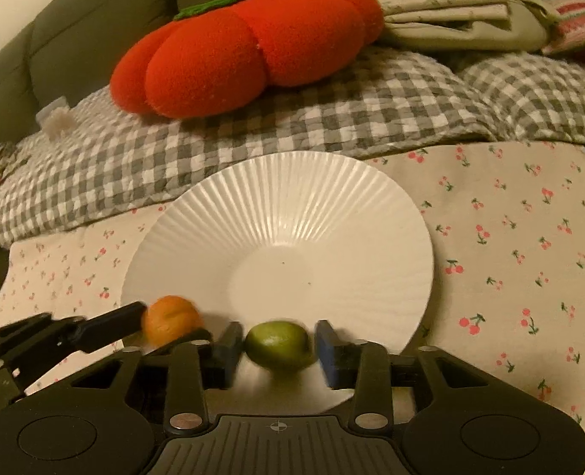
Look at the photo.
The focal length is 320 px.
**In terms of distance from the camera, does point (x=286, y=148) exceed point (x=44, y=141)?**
No.

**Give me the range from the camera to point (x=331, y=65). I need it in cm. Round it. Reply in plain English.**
Point (x=331, y=65) has a depth from the camera of 27 cm.

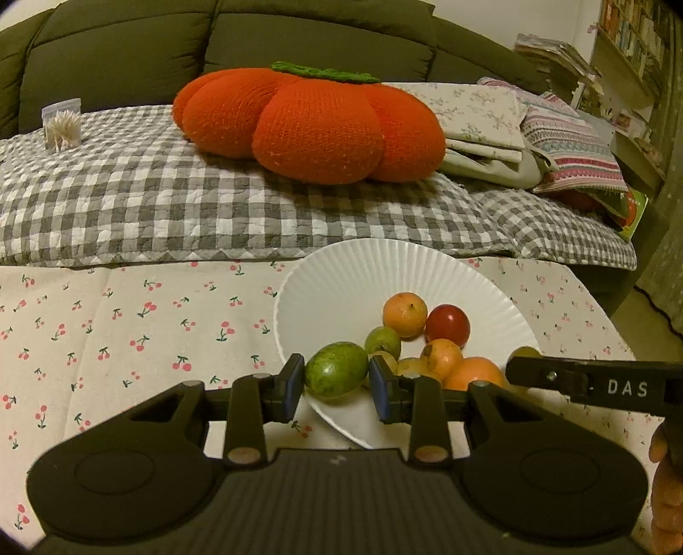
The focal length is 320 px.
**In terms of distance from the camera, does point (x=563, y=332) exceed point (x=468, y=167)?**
No.

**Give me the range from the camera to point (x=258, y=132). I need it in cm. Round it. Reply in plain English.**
Point (x=258, y=132) has a depth from the camera of 26 cm.

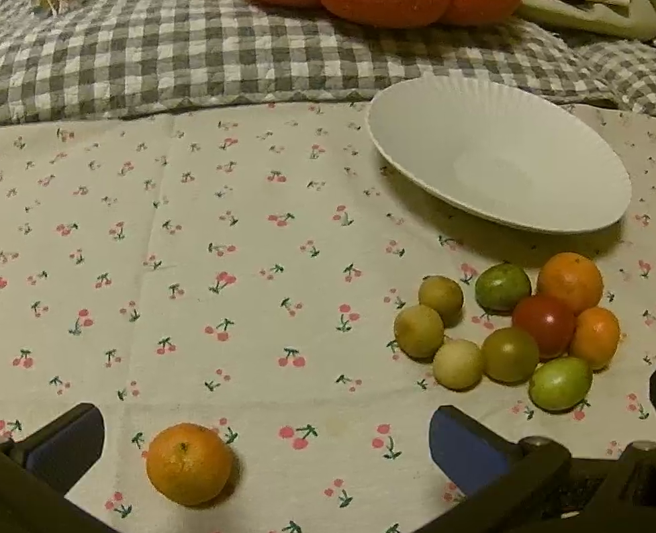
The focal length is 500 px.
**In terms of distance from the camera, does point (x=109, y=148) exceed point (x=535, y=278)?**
Yes.

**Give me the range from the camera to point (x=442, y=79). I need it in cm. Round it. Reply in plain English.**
Point (x=442, y=79) has a depth from the camera of 42 cm.

